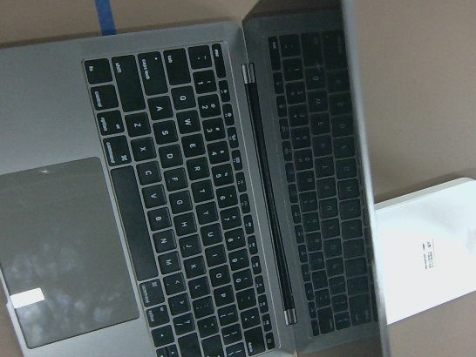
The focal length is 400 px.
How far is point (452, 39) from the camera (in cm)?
38.5
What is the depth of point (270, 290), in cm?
36.6
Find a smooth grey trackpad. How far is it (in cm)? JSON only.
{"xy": [61, 247], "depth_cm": 30.9}
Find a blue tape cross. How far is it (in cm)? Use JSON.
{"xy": [103, 4], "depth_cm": 29.7}
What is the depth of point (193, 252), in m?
0.340
